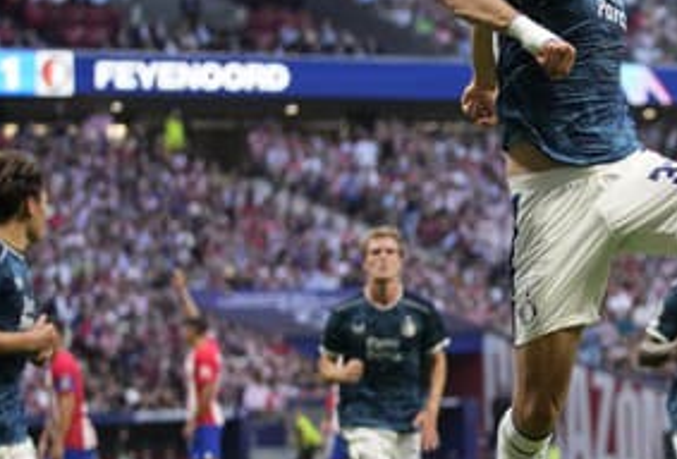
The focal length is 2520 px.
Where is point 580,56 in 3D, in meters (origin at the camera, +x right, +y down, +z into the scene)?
(1.01, -0.73, 10.53)

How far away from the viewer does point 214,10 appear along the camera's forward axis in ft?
193

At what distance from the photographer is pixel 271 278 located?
5235cm

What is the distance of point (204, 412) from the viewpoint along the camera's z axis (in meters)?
30.2

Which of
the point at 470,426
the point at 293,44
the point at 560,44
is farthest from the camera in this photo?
the point at 293,44

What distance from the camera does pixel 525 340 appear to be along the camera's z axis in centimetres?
1053

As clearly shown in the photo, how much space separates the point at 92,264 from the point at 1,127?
739 centimetres

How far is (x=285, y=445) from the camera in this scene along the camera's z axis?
48.1 m

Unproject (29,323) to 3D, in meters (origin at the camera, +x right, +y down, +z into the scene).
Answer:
(-1.56, 0.48, 12.79)

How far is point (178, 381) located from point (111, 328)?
1772 millimetres

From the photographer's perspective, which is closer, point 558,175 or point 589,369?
point 558,175

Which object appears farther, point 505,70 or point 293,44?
point 293,44

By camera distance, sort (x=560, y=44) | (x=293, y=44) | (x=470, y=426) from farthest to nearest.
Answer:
1. (x=293, y=44)
2. (x=470, y=426)
3. (x=560, y=44)

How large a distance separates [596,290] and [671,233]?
1.56ft

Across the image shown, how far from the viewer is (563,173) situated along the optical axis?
1051 centimetres

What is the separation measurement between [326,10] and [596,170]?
50.5m

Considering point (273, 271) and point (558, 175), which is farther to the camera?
point (273, 271)

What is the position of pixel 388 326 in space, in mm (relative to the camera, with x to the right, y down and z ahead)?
(405, 782, 20304)

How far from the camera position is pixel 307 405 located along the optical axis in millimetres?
48211

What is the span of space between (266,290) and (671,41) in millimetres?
15259

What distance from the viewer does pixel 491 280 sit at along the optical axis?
55.0m

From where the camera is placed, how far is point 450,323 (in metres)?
50.7

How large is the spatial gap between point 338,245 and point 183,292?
26.4 metres
